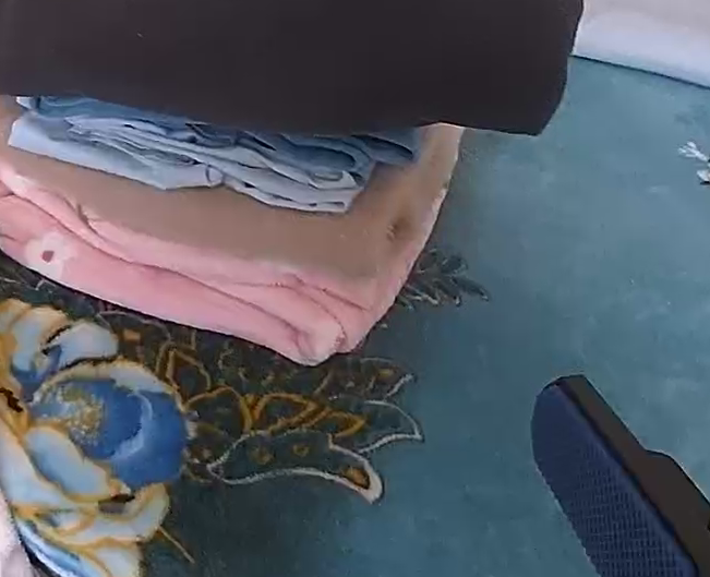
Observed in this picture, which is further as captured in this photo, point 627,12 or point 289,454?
point 627,12

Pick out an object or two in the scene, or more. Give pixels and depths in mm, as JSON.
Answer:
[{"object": "bed", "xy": [621, 285], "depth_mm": 449}, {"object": "dark navy garment", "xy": [239, 12], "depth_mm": 262}]

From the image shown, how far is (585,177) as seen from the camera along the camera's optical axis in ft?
1.775

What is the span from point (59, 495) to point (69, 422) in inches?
1.69

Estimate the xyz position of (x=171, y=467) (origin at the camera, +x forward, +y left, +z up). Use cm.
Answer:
(32.1, 8.9, -9.3)

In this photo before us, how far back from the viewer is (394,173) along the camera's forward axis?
344 mm

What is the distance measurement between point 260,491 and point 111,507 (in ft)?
0.240

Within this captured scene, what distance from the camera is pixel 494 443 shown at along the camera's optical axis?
0.354 meters

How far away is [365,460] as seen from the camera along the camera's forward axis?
340mm

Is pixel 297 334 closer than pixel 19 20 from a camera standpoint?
No

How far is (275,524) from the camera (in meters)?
0.310

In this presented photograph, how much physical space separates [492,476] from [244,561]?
0.132 meters

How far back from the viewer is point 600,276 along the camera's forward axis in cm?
45.4

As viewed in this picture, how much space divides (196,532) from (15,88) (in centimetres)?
23.9

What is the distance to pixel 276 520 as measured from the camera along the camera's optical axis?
0.311 metres

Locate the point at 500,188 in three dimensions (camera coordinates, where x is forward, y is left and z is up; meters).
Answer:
(0.519, -0.116, 0.076)

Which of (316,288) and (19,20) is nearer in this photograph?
(19,20)

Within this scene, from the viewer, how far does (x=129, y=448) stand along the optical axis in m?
0.323
